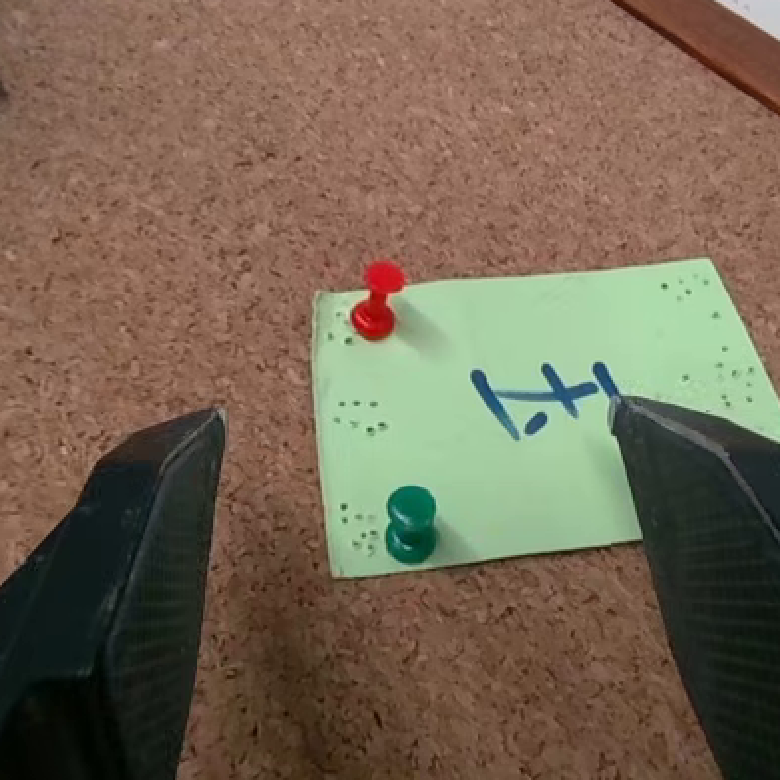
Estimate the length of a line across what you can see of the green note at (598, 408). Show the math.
Real span: about 7.7 cm
Opposite edges: (319, 437), (772, 391)
Span in the image = sqrt((772 - 319)^2 + (437 - 391)^2) = 455 px
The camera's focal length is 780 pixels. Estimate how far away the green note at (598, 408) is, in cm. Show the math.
Distance = focal length * real span / span in the image = 780 * 7.7 / 455 = 13.2 cm
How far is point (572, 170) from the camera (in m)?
0.159
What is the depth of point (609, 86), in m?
0.173
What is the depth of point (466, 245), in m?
0.148
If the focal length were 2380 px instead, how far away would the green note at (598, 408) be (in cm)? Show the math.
Distance = focal length * real span / span in the image = 2380 * 7.7 / 455 = 40.3 cm
